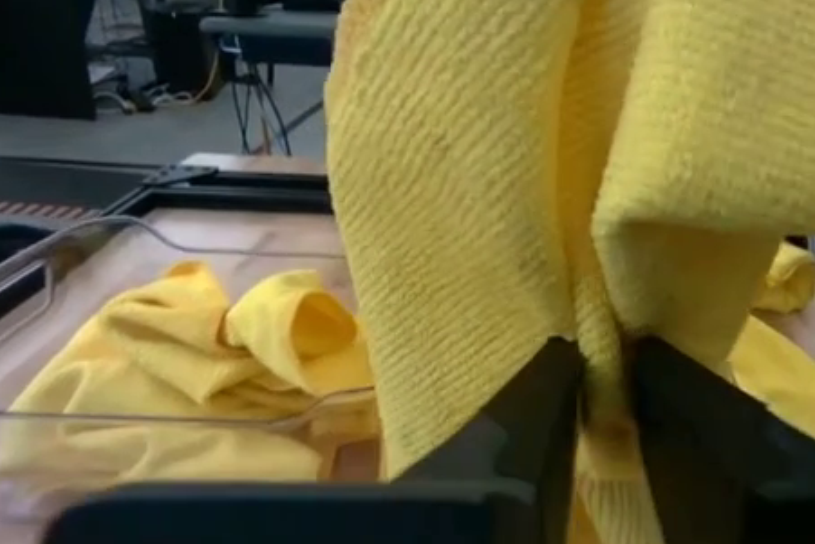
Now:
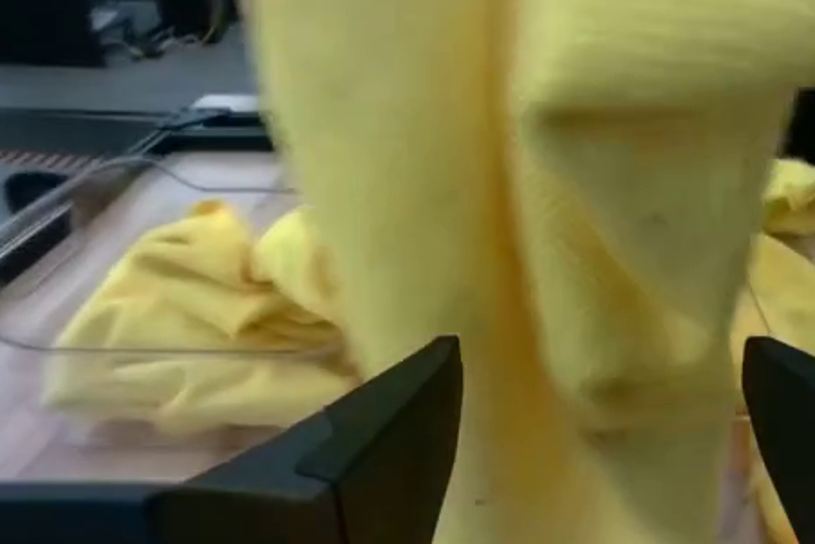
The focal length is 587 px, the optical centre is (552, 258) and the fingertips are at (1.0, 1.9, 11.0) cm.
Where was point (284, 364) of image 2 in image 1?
[251, 433]
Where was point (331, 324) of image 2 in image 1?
[304, 392]
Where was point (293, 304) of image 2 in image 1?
[266, 370]
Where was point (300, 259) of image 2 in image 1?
[277, 324]
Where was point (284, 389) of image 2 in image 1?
[249, 459]
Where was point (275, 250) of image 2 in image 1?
[252, 313]
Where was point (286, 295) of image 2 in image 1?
[260, 361]
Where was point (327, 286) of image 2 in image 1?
[303, 353]
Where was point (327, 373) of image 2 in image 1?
[296, 443]
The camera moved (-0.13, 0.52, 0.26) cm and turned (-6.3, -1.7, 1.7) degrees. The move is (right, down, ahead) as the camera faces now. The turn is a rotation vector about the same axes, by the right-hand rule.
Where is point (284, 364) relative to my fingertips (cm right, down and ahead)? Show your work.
Match in image 1: (251, 433)
Lens distortion: small
With the camera's turn undone = (251, 433) rotated by (6.3, 1.7, -1.7) degrees = (284, 371)
Parallax in y = 371 - 364 = 7 px, too small to triangulate
Estimated depth ≈ 31.6 cm
Right of the camera = (x - centre x) * depth / focal length = (284 - 552) * 31.6 / 587 = -14.4 cm
Down from the camera = (y - centre y) * depth / focal length = (364 - 258) * 31.6 / 587 = 5.7 cm
Offset = (right, down, depth) - fingertips = (-14.4, 5.7, 31.6) - (1.0, 1.9, 11.0) = (-15.4, 3.8, 20.6) cm
Between the fingers? no
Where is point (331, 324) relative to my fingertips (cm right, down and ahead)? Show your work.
Match in image 1: (304, 392)
Lens distortion: small
With the camera's turn undone = (304, 392) rotated by (6.3, 1.7, -1.7) degrees = (332, 331)
Parallax in y = 331 - 324 = 7 px, too small to triangulate
Estimated depth ≈ 32.2 cm
Right of the camera = (x - centre x) * depth / focal length = (331 - 552) * 32.2 / 587 = -12.1 cm
Down from the camera = (y - centre y) * depth / focal length = (324 - 258) * 32.2 / 587 = 3.6 cm
Offset = (right, down, depth) - fingertips = (-12.1, 3.6, 32.2) - (1.0, 1.9, 11.0) = (-13.1, 1.7, 21.2) cm
Between the fingers? no
